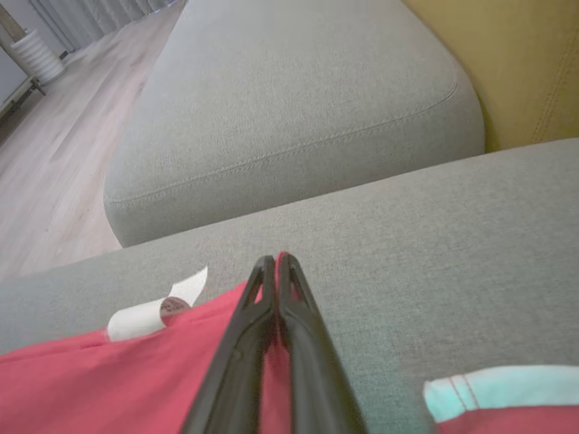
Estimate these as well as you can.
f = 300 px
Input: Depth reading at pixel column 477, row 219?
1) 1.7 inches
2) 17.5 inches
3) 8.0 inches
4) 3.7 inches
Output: 3)
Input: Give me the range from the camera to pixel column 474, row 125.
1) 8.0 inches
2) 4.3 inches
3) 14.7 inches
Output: 3)
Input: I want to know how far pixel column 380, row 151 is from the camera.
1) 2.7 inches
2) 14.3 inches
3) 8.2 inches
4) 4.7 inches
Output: 2)
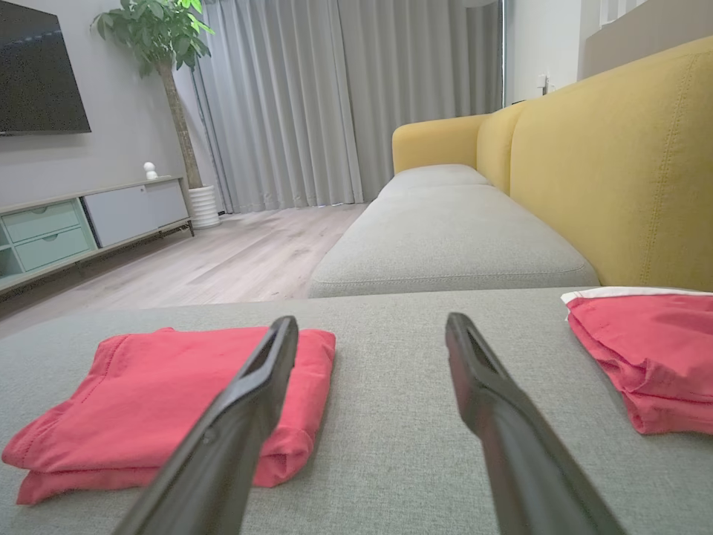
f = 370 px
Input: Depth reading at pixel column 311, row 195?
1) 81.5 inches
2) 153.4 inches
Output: 2)
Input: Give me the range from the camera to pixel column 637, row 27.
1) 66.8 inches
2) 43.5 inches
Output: 2)
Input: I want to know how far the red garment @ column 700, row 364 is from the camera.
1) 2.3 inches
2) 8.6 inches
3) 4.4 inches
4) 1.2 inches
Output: 2)
